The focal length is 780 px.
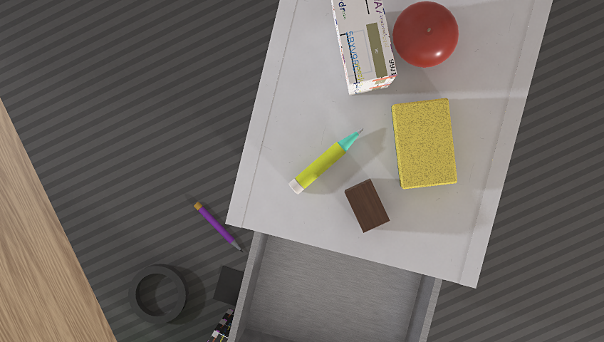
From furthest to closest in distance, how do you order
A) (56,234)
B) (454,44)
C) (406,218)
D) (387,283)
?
(56,234)
(387,283)
(406,218)
(454,44)

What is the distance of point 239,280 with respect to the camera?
1.367 meters

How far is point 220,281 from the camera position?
4.491ft

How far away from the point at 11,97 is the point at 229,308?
53.9cm

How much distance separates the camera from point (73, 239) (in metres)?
1.385

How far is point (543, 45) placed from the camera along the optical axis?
1.316m

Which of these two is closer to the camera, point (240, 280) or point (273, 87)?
point (273, 87)

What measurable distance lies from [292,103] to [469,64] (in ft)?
0.623

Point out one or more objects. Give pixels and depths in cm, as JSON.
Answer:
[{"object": "block", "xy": [367, 205], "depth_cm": 79.1}, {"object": "marker", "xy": [216, 225], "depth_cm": 135.5}, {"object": "box", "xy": [364, 44], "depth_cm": 64.4}, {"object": "sponge", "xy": [424, 143], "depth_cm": 78.8}]

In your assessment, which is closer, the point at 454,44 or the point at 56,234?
the point at 454,44

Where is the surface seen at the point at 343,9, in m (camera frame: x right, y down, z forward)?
(0.035, -0.134, 0.644)

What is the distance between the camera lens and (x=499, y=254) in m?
1.338

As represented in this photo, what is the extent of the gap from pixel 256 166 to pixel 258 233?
9.2 centimetres

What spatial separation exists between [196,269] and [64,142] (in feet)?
1.067

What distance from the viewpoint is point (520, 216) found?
133.3cm

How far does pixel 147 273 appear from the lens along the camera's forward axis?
4.444 feet

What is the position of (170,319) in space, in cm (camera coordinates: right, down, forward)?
(-22.9, 25.9, 135.6)

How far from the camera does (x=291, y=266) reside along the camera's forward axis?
1001mm
